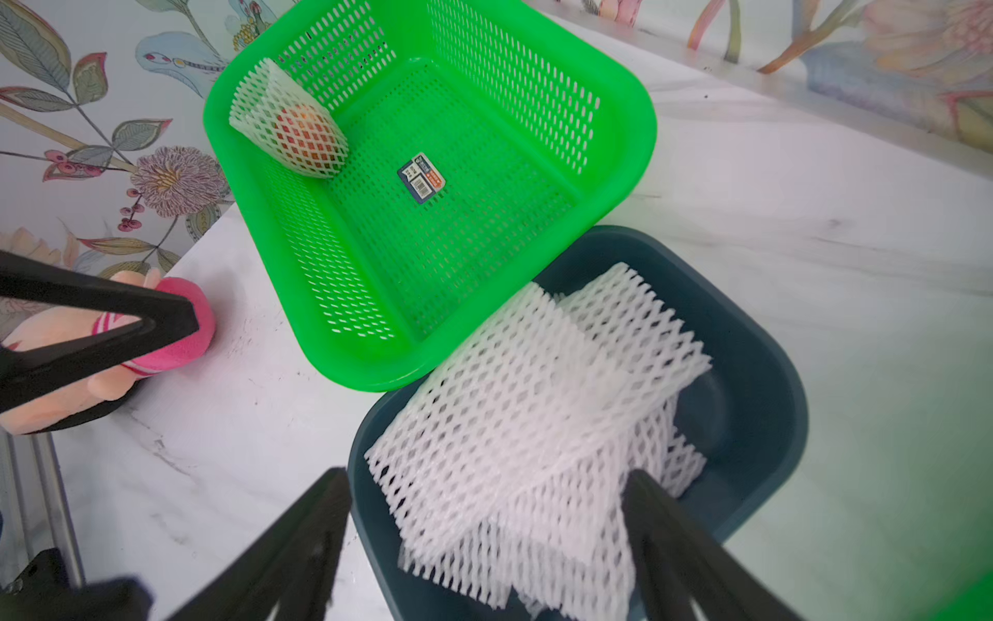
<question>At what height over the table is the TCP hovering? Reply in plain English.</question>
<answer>The fingertips are 0.170 meters off the table.</answer>
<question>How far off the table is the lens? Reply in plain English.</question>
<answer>The camera is 0.274 meters above the table.</answer>
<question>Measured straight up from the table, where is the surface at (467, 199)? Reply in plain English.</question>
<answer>Relative to the table, the height of the surface at (467, 199) is 0.000 meters.</answer>
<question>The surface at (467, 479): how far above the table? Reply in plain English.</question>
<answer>The surface at (467, 479) is 0.087 meters above the table.</answer>
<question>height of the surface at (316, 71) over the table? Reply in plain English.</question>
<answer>The surface at (316, 71) is 0.064 meters above the table.</answer>
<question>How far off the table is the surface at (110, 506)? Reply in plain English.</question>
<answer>Measured up from the table, the surface at (110, 506) is at 0.000 meters.</answer>
